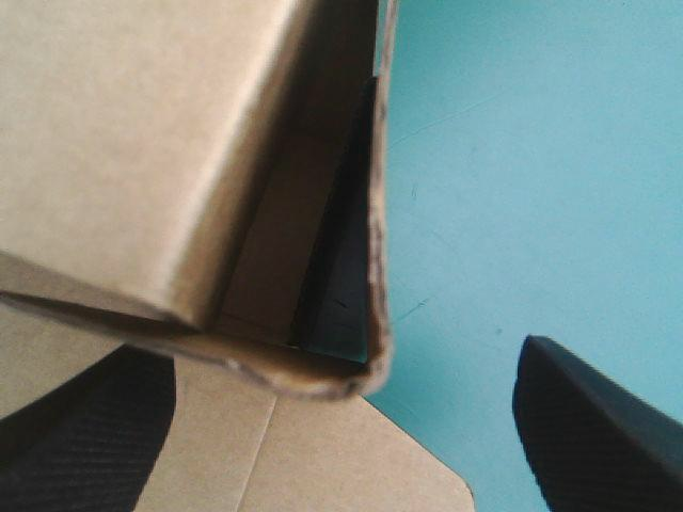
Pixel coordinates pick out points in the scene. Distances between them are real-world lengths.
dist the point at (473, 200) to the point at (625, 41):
11.6 cm
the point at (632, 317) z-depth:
24.6 cm
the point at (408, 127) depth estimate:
26.4 cm
